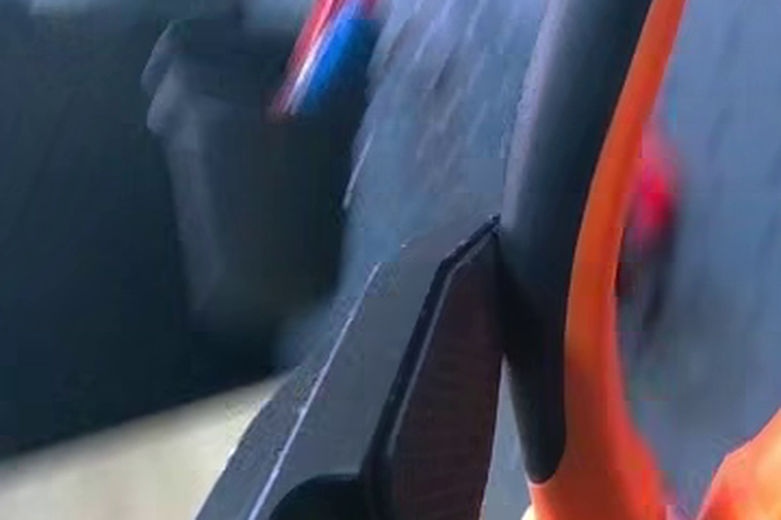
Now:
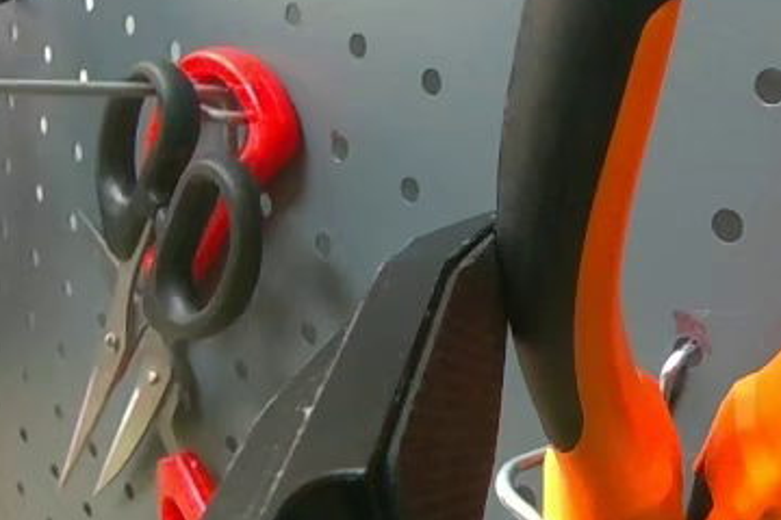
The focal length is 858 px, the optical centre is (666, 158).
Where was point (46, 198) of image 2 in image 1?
hidden
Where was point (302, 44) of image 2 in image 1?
hidden
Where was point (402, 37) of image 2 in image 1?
[710, 154]
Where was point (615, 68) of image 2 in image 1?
moved
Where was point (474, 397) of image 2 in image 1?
on the gripper
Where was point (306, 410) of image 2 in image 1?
on the gripper
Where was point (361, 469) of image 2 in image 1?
on the gripper
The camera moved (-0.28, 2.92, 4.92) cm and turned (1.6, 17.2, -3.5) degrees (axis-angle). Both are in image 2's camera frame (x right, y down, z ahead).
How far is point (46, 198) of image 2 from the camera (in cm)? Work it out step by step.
Same point in image 1: hidden, so can't triangulate
Depth by eye ≈ 28.5 cm
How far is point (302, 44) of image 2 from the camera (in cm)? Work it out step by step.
Same point in image 1: hidden, so can't triangulate
Depth by eye ≈ 19.8 cm
